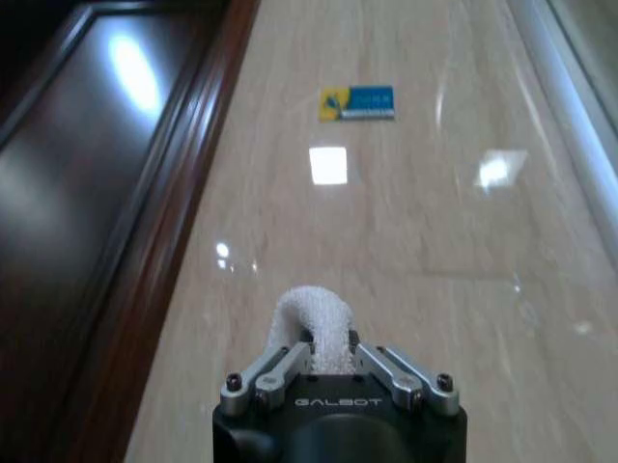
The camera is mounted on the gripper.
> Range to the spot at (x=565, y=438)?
10.8 inches
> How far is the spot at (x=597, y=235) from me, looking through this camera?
14.1 inches
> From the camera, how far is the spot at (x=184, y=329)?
14.3 inches
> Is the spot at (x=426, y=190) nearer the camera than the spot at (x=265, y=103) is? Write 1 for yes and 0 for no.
1
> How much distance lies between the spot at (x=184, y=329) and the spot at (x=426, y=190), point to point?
13.0 inches
